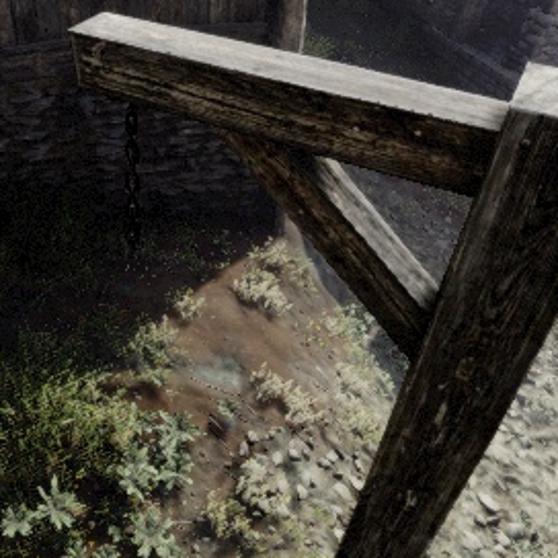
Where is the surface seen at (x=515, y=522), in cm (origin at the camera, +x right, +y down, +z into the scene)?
(290, 305, 912)

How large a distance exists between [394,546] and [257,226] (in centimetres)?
710

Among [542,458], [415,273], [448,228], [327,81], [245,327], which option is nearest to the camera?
[327,81]

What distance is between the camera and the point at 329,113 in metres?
1.76

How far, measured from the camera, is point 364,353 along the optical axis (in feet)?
31.3

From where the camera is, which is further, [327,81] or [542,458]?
[542,458]

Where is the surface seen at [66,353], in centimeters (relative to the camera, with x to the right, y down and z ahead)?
(-230, 79, 681)

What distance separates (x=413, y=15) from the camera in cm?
1702

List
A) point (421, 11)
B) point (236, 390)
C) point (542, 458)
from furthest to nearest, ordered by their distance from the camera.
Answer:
point (421, 11), point (542, 458), point (236, 390)

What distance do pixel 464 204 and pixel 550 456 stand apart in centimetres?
512

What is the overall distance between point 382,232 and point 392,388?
26.0 ft

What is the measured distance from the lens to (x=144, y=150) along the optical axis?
8.18 meters

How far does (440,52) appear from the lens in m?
16.3

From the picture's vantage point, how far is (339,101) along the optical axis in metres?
1.73

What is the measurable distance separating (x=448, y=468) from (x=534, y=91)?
1272 millimetres

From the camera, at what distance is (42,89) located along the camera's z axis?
711cm

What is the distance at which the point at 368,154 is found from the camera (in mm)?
1796

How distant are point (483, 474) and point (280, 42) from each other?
20.6 ft

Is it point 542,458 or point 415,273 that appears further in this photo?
point 542,458

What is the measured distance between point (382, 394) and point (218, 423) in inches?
132

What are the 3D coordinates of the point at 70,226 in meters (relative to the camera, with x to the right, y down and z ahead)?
(-2.74, -0.69, 8.20)

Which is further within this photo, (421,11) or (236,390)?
(421,11)

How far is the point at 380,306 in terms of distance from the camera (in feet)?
6.93
